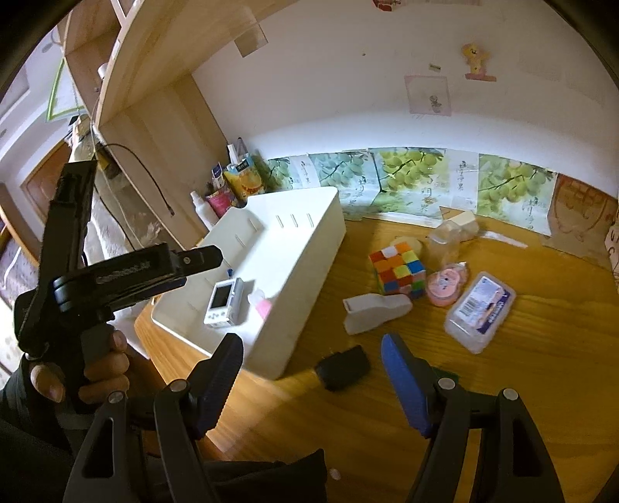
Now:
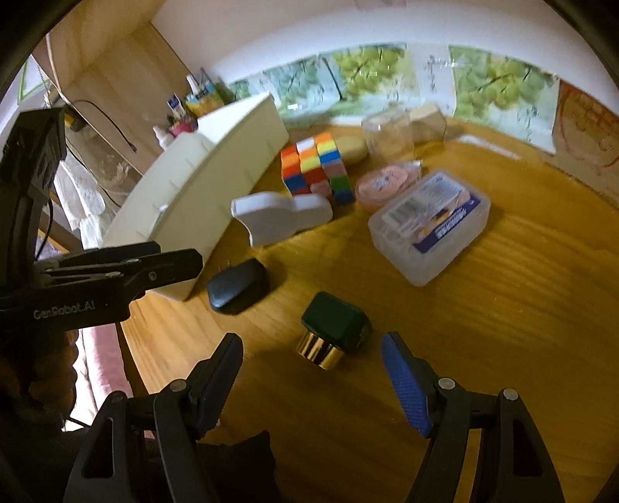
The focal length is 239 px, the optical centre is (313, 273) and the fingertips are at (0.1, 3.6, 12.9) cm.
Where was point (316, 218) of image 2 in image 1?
[401, 312]
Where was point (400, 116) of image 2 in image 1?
[454, 228]
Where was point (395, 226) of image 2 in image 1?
[464, 318]
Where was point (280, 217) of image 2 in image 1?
[380, 313]
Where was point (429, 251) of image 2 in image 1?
[486, 332]
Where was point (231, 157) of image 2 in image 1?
[314, 252]
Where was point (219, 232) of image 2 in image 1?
[303, 321]
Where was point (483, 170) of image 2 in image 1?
[503, 262]
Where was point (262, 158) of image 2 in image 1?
[332, 251]
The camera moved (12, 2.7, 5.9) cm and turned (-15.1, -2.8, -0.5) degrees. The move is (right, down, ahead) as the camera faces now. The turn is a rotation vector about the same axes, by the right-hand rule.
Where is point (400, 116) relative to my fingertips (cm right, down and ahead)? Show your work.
Match in image 1: (454, 228)
Lens distortion: too large to triangulate
Depth: about 18.3 cm
Right of the camera: about 8.4 cm
Down from the camera: about -15.1 cm
From the fingertips = (right, down, depth) - fingertips = (8.4, -15.1, 18.3) - (0.1, 3.6, 12.9) = (8.3, -18.7, 5.4) cm
Between the fingers? no
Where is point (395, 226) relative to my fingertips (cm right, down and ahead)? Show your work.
Match in image 1: (464, 318)
Lens distortion: too large to triangulate
Depth: about 16.2 cm
Right of the camera: about 5.8 cm
Down from the camera: about -3.4 cm
From the fingertips = (right, down, depth) - fingertips = (5.8, -3.4, 16.2) - (0.1, 3.6, 12.9) = (5.7, -7.0, 3.3) cm
Between the fingers? no
